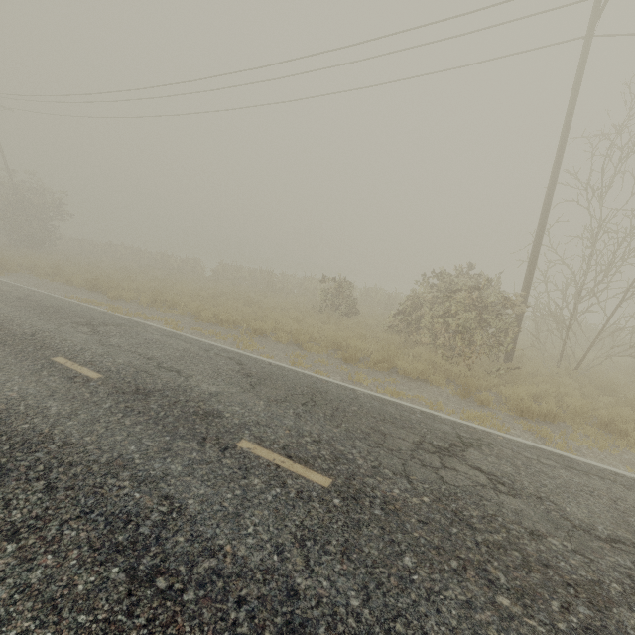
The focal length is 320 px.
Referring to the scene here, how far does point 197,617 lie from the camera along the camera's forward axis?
2531mm

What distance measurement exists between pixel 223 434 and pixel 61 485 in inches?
77.6

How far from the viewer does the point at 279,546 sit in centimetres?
321

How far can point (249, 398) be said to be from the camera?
246 inches

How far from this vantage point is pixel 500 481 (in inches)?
187

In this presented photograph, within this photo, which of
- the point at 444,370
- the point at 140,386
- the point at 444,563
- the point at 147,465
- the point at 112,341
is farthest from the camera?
the point at 444,370

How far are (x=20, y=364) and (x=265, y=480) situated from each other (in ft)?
19.0

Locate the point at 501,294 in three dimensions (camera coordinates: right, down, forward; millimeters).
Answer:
(5955, -754, 10273)

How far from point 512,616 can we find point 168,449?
13.8 feet

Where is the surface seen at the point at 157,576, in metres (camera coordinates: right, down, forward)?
(-1.41, 2.28, 2.79)

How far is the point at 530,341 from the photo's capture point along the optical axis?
1598 cm

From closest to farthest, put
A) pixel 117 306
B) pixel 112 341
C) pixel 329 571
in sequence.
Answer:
pixel 329 571 < pixel 112 341 < pixel 117 306

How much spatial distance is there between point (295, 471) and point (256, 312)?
12.1m

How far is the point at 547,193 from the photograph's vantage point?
10.7 metres

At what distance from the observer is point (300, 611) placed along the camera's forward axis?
2.66m

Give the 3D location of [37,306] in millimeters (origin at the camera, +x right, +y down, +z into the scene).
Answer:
(-9463, -385, 10719)

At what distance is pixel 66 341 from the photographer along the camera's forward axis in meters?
7.82

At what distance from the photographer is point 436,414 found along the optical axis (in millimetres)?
6949

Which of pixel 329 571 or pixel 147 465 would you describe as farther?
pixel 147 465

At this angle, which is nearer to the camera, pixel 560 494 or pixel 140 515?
pixel 140 515

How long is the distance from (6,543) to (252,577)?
2.29 meters

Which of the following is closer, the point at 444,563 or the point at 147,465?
the point at 444,563
